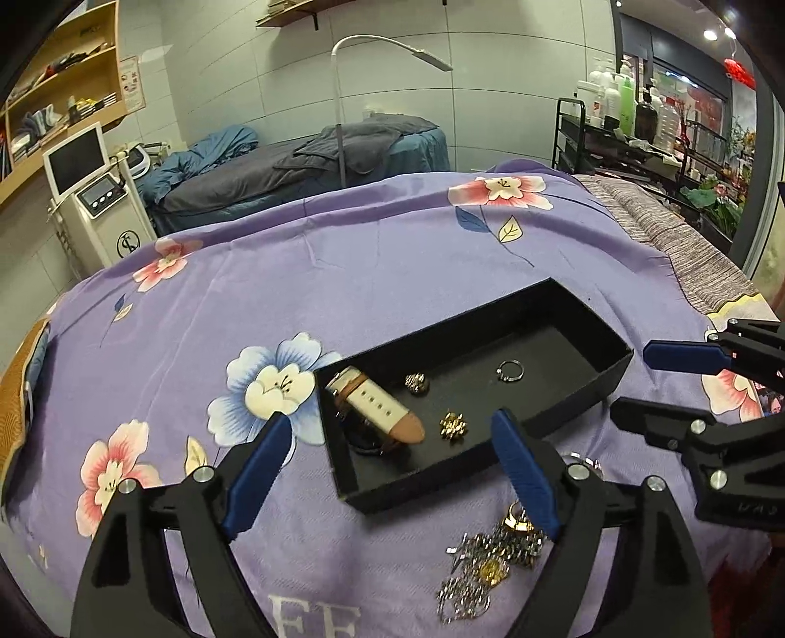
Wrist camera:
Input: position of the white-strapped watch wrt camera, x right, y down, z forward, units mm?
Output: (-7, 39, 153)
